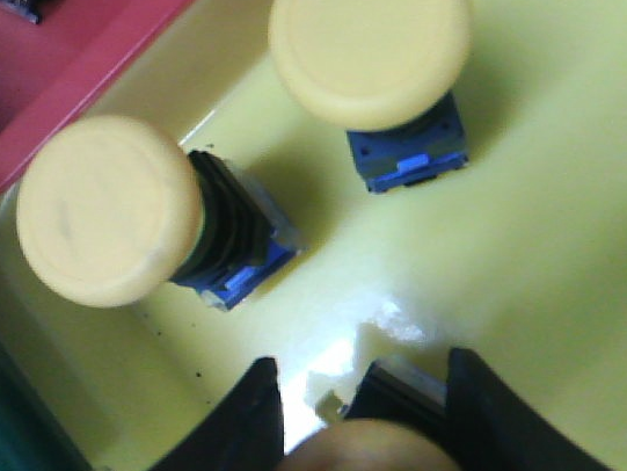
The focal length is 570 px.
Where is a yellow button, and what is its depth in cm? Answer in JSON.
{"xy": [369, 50], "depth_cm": 10.4}
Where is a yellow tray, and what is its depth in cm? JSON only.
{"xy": [569, 256], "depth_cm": 16.8}
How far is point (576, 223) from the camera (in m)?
0.168
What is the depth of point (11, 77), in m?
0.213
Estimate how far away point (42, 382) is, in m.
0.144
